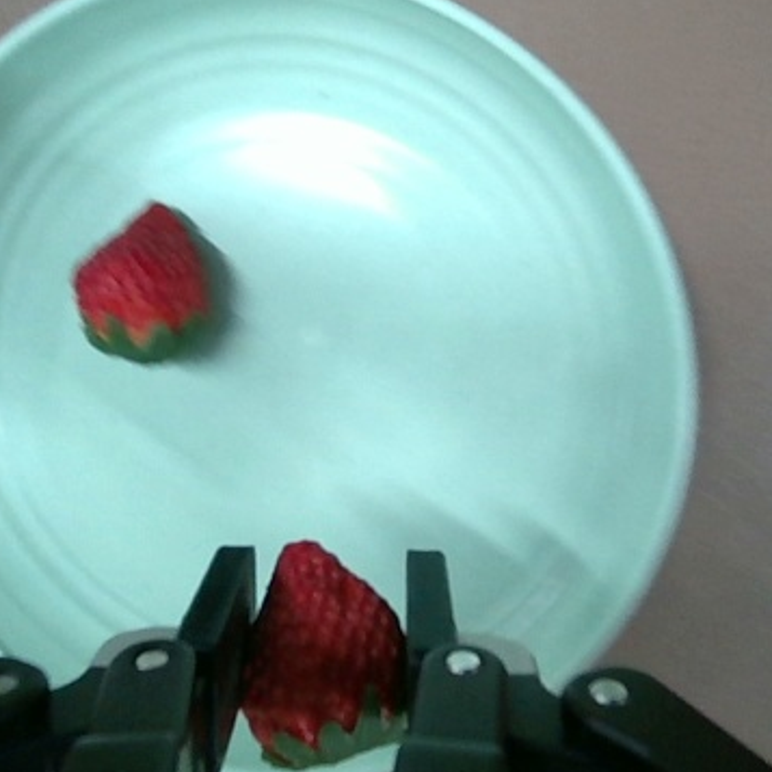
Question: Is a gripper opening of 62 mm wide enough to fit around the small red strawberry at [141, 290]?
(A) No
(B) Yes
Answer: B

Question: Which way along the image's horizontal axis does the pale mint-green plate at [448, 366] need to go to meet the small red strawberry at [141, 290]? Pick left or right.
(A) left
(B) right
Answer: A

